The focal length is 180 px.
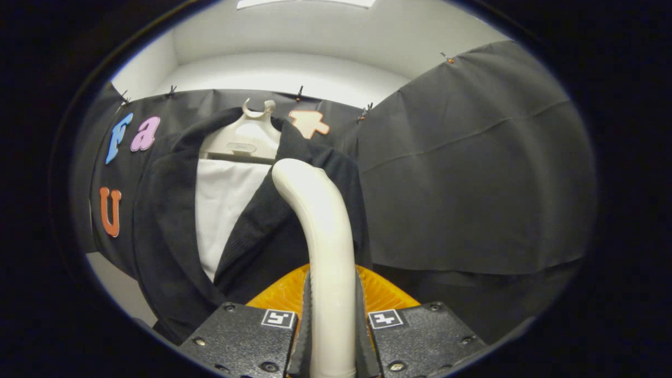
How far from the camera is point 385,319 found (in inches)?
2.21

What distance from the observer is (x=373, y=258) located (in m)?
0.544

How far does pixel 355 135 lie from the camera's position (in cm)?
92.2

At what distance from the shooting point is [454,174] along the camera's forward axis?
37.3cm

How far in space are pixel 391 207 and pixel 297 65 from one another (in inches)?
48.31

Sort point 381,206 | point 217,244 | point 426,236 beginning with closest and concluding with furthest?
point 217,244, point 426,236, point 381,206

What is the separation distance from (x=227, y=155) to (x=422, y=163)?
1.607 feet

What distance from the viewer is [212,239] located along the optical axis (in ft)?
0.600

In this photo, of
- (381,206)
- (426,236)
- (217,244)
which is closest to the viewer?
(217,244)

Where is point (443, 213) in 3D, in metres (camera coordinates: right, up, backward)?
(0.270, -0.069, -0.383)

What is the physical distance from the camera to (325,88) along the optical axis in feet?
3.021

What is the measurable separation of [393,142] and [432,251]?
454 millimetres

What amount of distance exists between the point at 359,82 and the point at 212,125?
1.220m

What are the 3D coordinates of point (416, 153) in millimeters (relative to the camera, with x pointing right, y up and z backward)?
(252, 130, -502)

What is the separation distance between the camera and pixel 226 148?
235mm

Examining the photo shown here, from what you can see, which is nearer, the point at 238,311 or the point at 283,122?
the point at 238,311

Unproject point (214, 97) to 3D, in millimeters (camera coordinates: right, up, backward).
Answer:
(-620, 544, -615)

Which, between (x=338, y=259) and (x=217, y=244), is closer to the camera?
(x=338, y=259)

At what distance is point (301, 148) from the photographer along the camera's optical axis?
268 mm

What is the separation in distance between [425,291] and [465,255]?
0.556 feet

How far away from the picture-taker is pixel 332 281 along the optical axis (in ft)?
0.313

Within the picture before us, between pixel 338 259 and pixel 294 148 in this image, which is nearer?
pixel 338 259

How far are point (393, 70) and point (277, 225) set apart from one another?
75.90 inches
